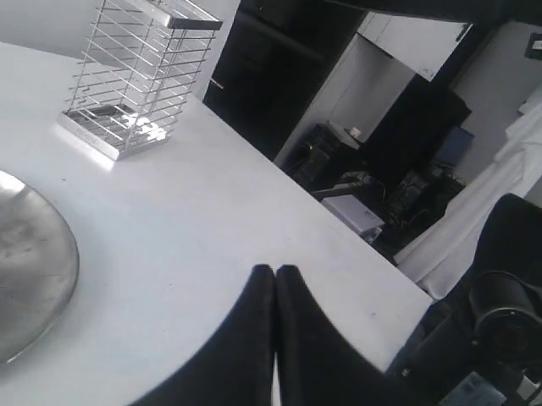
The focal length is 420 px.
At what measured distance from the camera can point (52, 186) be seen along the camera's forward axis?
0.439m

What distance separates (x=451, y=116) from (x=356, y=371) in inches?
116.93

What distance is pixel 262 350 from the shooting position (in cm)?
7.5

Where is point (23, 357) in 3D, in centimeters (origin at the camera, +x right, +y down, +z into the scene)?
(-15.9, 11.2, 27.1)

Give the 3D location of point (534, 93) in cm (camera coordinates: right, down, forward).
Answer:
(172.7, -59.2, 274.5)

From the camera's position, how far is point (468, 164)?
2964 millimetres

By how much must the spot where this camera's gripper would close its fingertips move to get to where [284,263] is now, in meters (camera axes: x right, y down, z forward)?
(0.017, 0.074, 0.434)

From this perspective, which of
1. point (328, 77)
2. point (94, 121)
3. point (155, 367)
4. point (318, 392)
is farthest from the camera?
point (328, 77)

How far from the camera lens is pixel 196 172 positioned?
66.3 centimetres

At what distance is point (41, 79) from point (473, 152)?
2.901 m

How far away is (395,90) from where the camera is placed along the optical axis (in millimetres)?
2948

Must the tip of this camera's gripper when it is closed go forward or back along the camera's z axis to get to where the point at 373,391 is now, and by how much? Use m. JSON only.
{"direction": "back", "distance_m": 0.058}

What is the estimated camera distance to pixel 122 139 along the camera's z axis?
588 mm

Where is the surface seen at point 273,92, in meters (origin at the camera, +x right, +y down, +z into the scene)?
(0.019, -0.524, 2.379)

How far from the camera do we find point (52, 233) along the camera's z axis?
0.371 meters

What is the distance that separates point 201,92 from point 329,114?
176.7 cm

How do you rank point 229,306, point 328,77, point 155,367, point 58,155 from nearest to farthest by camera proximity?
point 155,367 → point 229,306 → point 58,155 → point 328,77

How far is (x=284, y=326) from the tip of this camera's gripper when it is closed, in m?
0.035

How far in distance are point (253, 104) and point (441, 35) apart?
1.138 meters

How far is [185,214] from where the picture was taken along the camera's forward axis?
0.533 meters

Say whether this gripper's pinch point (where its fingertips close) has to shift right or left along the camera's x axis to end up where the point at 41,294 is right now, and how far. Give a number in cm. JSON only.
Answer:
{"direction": "left", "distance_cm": 17.2}

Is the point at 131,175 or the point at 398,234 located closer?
the point at 131,175

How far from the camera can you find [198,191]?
60.7 centimetres

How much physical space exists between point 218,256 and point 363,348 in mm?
196

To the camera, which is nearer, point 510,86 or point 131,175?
point 131,175

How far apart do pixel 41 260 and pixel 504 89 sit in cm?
313.9

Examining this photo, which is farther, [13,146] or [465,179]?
[465,179]
